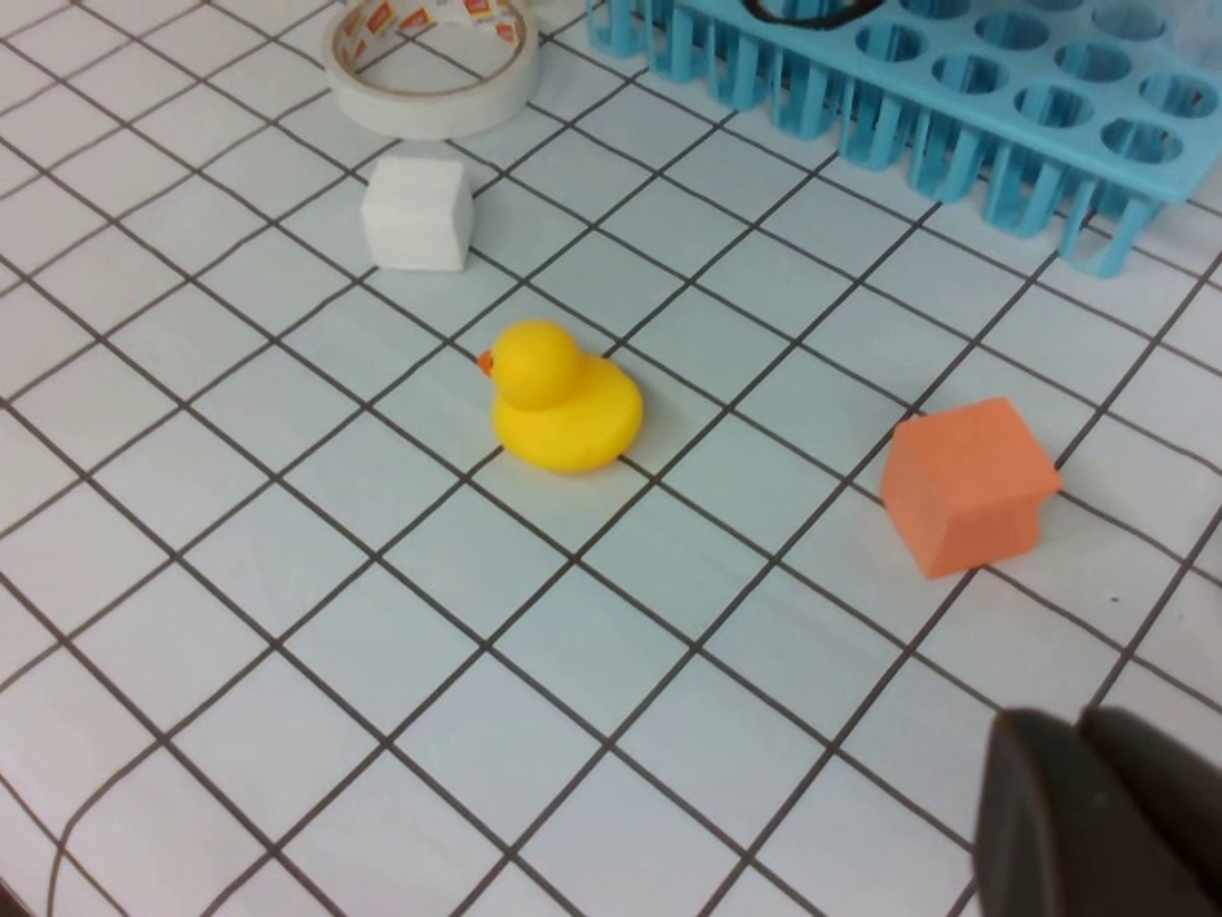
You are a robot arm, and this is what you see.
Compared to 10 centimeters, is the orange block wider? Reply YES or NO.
NO
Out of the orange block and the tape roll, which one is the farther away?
tape roll
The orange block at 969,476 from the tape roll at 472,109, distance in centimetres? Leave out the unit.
27
